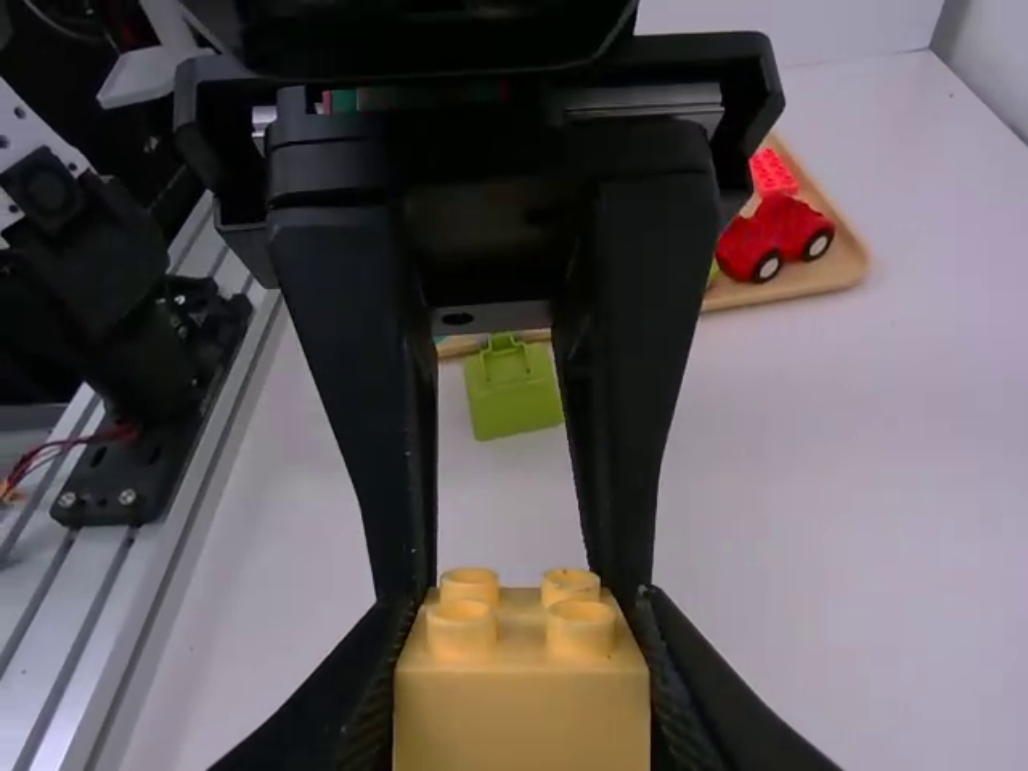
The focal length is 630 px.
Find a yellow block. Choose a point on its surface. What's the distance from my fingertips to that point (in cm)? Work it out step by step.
Where the fingertips would meet: at (520, 624), depth ≈ 9.5 cm
Yellow block: at (511, 683), depth ≈ 7.3 cm
Ahead = object depth − fingertip depth = 7.3 − 9.5 = -2.2 cm
Right of the fingertips ≈ -0.1 cm
Down from the fingertips ≈ -0.1 cm
Distance = √(ahead² + right² + down²) = √((-2.2)² + (-0.1)² + (-0.1)²) = 2.2 cm
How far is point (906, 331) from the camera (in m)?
0.444
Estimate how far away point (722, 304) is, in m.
0.473
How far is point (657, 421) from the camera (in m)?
0.100
